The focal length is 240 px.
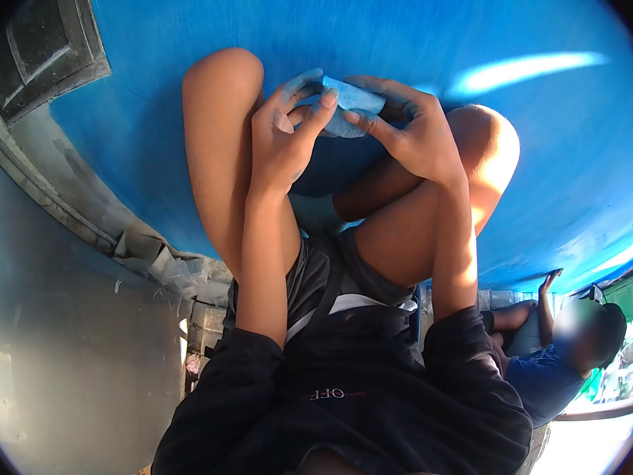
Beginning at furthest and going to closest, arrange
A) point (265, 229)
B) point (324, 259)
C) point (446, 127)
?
point (324, 259) > point (265, 229) > point (446, 127)

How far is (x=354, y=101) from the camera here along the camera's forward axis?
208 millimetres

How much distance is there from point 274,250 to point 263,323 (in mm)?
106

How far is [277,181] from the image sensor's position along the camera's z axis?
232 millimetres

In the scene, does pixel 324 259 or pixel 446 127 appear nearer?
pixel 446 127

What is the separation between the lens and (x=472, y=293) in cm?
29.2

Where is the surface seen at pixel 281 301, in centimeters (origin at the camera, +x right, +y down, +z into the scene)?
(-4.8, 8.9, 32.8)

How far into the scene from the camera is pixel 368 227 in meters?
0.411

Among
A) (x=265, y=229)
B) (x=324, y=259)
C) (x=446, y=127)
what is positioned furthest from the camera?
(x=324, y=259)

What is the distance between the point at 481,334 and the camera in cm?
26.6

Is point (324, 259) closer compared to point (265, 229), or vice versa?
point (265, 229)

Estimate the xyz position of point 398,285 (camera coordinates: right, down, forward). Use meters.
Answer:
(0.141, 0.081, 0.396)

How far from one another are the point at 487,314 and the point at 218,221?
1.305m

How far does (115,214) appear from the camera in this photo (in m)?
0.761

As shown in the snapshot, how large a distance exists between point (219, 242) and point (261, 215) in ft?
0.305

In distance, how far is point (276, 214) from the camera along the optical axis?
0.903ft

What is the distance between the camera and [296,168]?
0.732 ft

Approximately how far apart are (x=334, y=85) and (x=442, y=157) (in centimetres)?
12.6

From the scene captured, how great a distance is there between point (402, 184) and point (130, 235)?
116.4 cm

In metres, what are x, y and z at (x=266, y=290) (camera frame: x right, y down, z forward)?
(-0.064, 0.068, 0.305)

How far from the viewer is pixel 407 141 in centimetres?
20.6

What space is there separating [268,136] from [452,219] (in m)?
0.218
